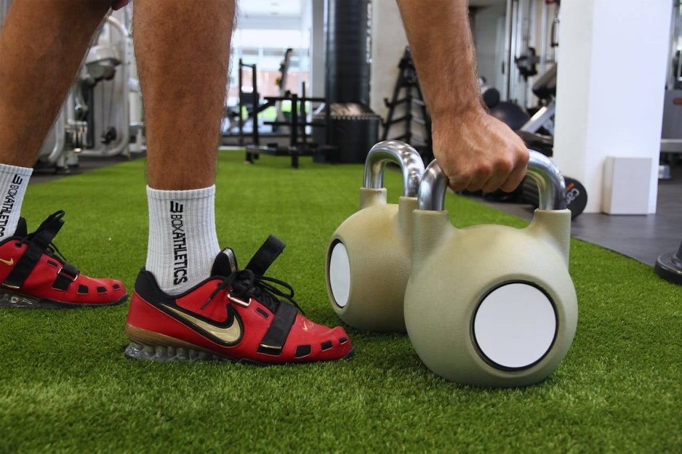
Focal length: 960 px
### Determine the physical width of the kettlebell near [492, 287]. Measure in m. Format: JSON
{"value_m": 0.20}

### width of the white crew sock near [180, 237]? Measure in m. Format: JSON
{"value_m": 0.09}

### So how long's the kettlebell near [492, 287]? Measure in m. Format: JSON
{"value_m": 0.29}

